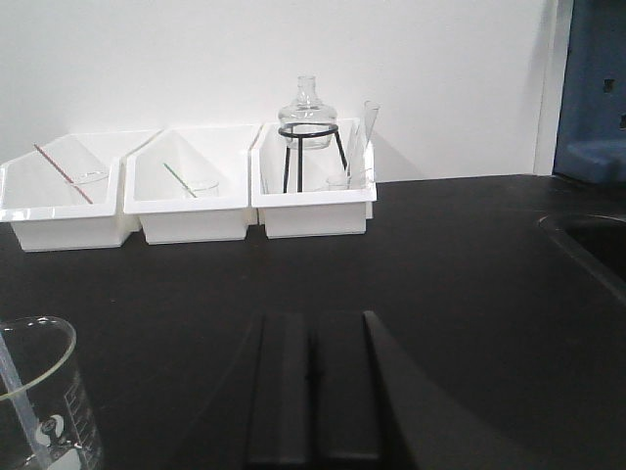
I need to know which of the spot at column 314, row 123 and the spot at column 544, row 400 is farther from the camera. The spot at column 314, row 123.
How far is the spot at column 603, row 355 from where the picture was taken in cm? Somewhere near 38 cm.
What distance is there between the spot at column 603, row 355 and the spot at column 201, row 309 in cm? Roughly 35 cm.
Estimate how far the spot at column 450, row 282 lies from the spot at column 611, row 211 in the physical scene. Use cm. Just about 30 cm.
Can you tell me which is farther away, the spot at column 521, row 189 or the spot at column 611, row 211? The farther one is the spot at column 521, row 189.
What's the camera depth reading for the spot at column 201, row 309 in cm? That's 47 cm.
